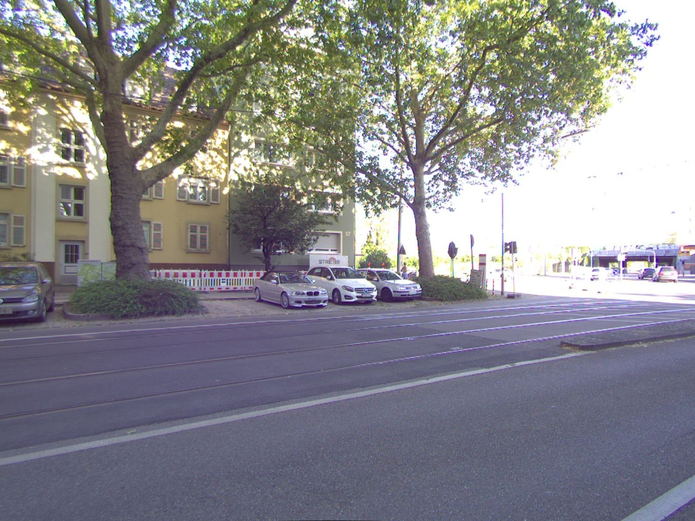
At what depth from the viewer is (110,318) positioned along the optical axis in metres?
12.0

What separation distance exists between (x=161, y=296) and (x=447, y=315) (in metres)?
8.69

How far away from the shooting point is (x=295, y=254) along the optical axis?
99.0ft

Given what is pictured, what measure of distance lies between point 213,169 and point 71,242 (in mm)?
9105

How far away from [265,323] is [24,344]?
15.3 ft

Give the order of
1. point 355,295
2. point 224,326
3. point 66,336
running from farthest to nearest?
point 355,295 > point 224,326 > point 66,336

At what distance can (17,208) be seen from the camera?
21540 millimetres

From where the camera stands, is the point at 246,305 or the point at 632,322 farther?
the point at 246,305

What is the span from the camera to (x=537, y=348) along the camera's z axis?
24.2ft

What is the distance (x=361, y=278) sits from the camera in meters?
18.2

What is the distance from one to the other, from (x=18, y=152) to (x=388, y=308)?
20.7 m

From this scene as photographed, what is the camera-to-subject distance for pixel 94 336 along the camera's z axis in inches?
325

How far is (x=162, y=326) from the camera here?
9.59 metres

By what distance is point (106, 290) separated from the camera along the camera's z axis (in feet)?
41.3

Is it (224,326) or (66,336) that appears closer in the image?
(66,336)

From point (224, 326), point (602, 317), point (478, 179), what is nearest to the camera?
point (224, 326)

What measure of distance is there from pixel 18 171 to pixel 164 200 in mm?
7176

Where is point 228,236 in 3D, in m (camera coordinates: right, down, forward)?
(-7.75, -1.49, 27.53)

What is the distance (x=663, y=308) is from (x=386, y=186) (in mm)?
12159

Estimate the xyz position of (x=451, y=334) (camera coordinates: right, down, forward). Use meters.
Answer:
(2.13, 1.46, 8.81)

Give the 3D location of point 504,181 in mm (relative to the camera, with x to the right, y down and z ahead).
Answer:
(9773, -4703, 26935)

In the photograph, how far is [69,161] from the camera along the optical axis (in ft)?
74.4

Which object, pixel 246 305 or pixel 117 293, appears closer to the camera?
pixel 117 293
